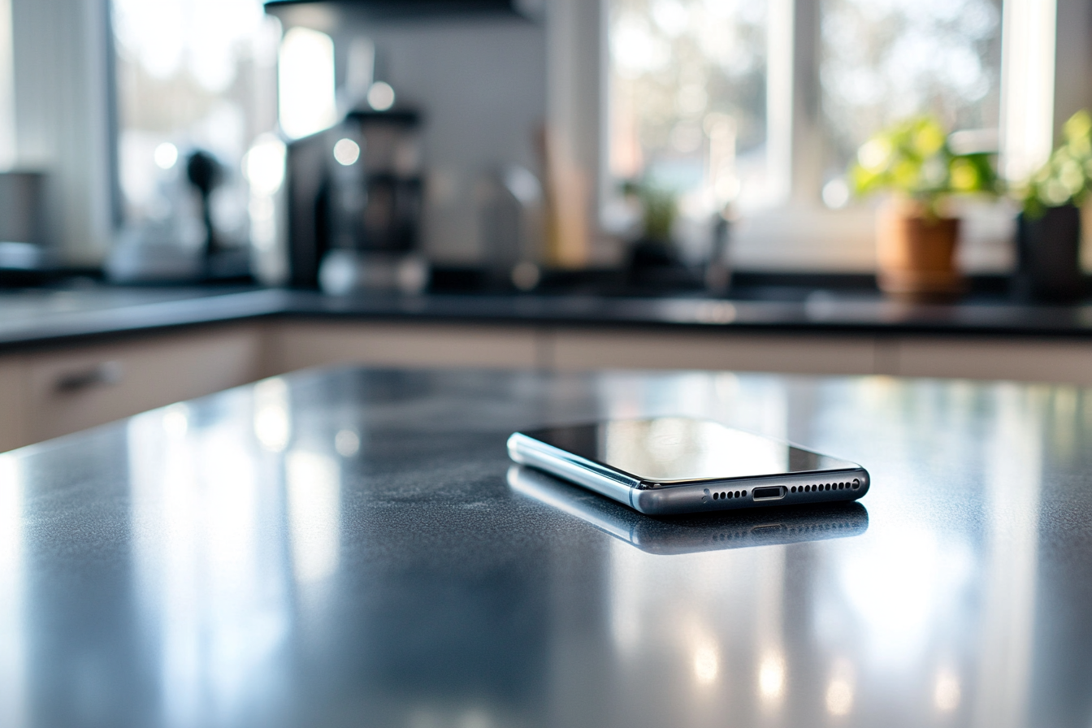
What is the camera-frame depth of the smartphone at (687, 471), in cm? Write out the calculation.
Edge pixels: (523, 464), (862, 467)
Real span parallel to the image plane ≈ 20.8 cm
Span in the image = sqrt((862 - 523)^2 + (467 - 464)^2) = 339 px
Focal length ≈ 1030 px
Distance = focal length * real span / span in the image = 1030 * 20.8 / 339 = 63.2 cm
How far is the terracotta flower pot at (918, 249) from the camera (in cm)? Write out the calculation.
Edge pixels: (914, 200), (914, 300)
Real span parallel to the image plane ≈ 22.5 cm
Span in the image = 300 - 200 = 100 px
Distance = focal length * real span / span in the image = 1030 * 22.5 / 100 = 231.8 cm
